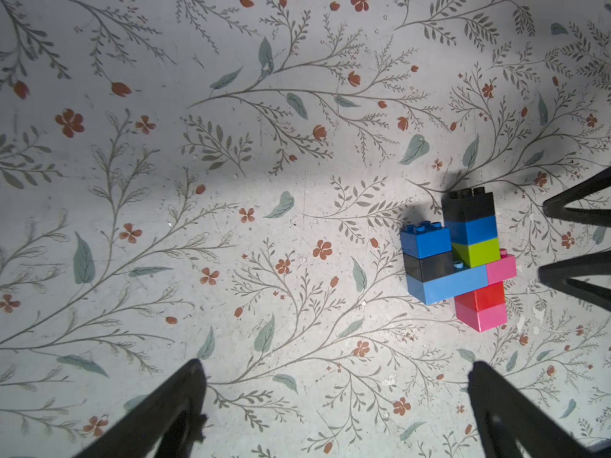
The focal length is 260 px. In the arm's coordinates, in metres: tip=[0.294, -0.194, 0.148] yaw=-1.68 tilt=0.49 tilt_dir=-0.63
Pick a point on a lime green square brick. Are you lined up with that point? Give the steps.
Lime green square brick: at (480, 253)
Spot straight below the gripper: (305, 284)
Error right in the picture ≈ 0.150 m
Error up in the picture ≈ 0.024 m
Picture right, in the arm's axes = (cos(yaw), sin(yaw)) = (cos(-1.68), sin(-1.68)) = (-0.109, -0.994)
Picture up, in the arm's axes = (-sin(yaw), cos(yaw)) = (0.994, -0.109)
Move = error right × picture right + error up × picture up = 0.150 × (-0.109, -0.994) + 0.024 × (0.994, -0.109) = (0.008, -0.152) m
Goal = tip + move = (0.294, -0.194) + (0.008, -0.152) = (0.302, -0.346) m
Distance to move = √(0.008² + (-0.152)²) = 0.152 m
Lined up (within 0.02 m)? 0.152 ≥ 0.02, so no
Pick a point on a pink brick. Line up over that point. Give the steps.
Pink brick: at (482, 320)
Spot straight below the gripper: (305, 284)
Error right in the picture ≈ 0.156 m
Error up in the picture ≈ -0.034 m
Picture right, in the arm's axes = (cos(yaw), sin(yaw)) = (cos(-1.68), sin(-1.68)) = (-0.109, -0.994)
Picture up, in the arm's axes = (-sin(yaw), cos(yaw)) = (0.994, -0.109)
Move = error right × picture right + error up × picture up = 0.156 × (-0.109, -0.994) + (-0.034) × (0.994, -0.109) = (-0.051, -0.151) m
Goal = tip + move = (0.294, -0.194) + (-0.051, -0.151) = (0.243, -0.345) m
Distance to move = √((-0.051)² + (-0.151)²) = 0.159 m
Lined up before moving (within 0.02 m)? 0.159 ≥ 0.02, so no
